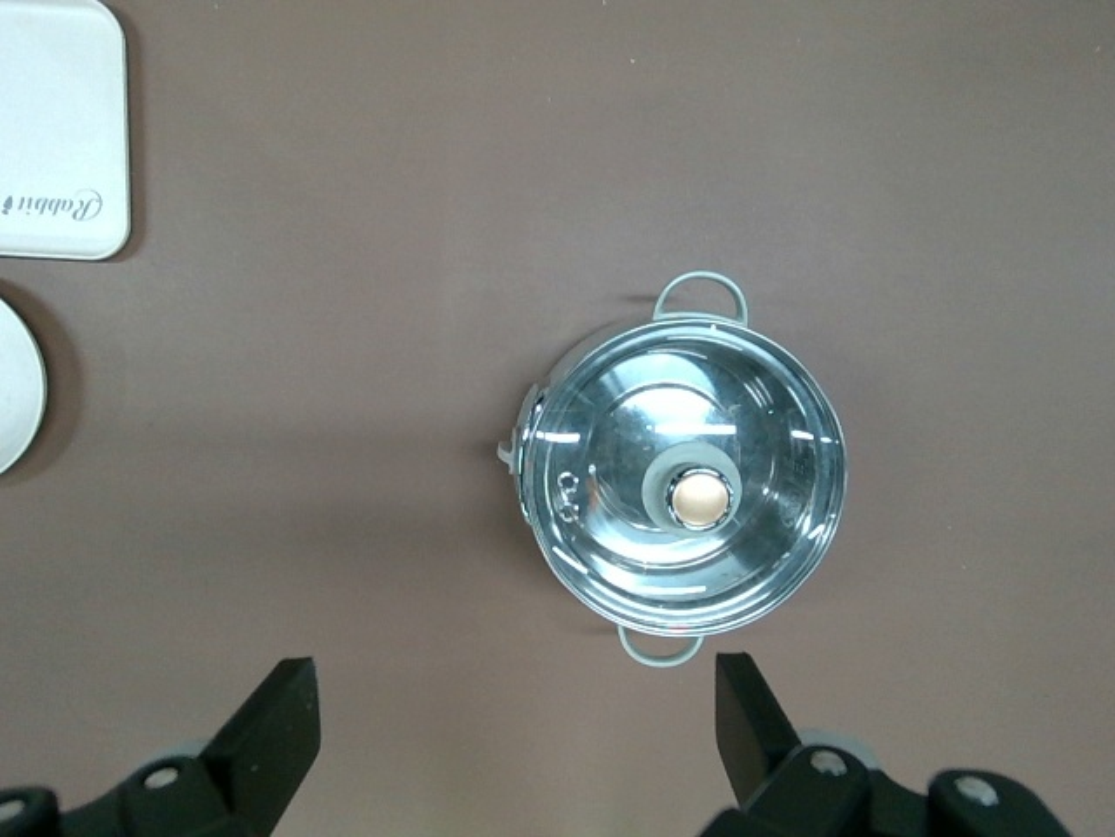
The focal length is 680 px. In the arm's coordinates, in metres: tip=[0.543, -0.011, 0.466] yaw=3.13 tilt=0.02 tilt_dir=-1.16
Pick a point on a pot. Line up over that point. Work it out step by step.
Pot: pixel (675, 452)
Spot straight below the gripper: (547, 454)
Offset right in the picture ≈ 0.091 m
Offset up in the picture ≈ 0.005 m
Picture right, in the arm's axes = (cos(yaw), sin(yaw)) = (cos(3.13), sin(3.13)) = (-1.000, 0.012)
Picture up, in the arm's axes = (-sin(yaw), cos(yaw)) = (-0.012, -1.000)
Move = offset right * picture right + offset up * picture up = 0.091 * (-1.000, 0.012) + 0.005 * (-0.012, -1.000) = (-0.091, -0.004) m
Goal = tip + move = (0.543, -0.011) + (-0.091, -0.004) = (0.452, -0.015) m
Distance to move = sqrt((-0.091)^2 + (-0.004)^2) = 0.091 m
Lined up to begin with (within 0.02 m)? 0.091 >= 0.02, so no
